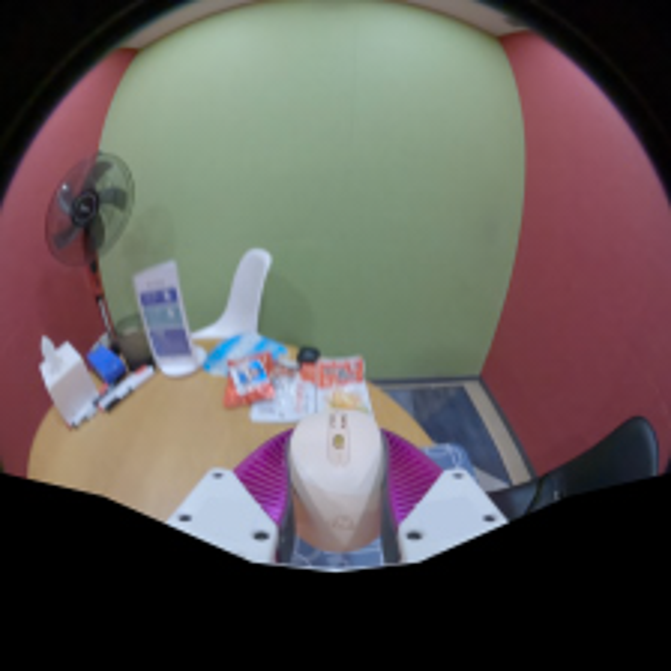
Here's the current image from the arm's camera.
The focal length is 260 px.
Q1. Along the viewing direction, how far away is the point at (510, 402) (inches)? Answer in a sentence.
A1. From where the picture was taken, the point at (510, 402) is about 47.4 in away.

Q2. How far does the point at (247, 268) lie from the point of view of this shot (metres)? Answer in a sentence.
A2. The point at (247, 268) sits 0.918 m from the camera.

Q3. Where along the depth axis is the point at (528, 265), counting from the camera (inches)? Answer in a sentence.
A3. Along the camera's viewing axis, the point at (528, 265) is 40.8 in out.

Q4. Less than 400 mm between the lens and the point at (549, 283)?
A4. nope

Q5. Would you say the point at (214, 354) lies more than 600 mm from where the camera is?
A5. nope

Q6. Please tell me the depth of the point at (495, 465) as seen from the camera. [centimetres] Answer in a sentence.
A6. Relative to the camera, the point at (495, 465) sits at a depth of 100.7 cm.

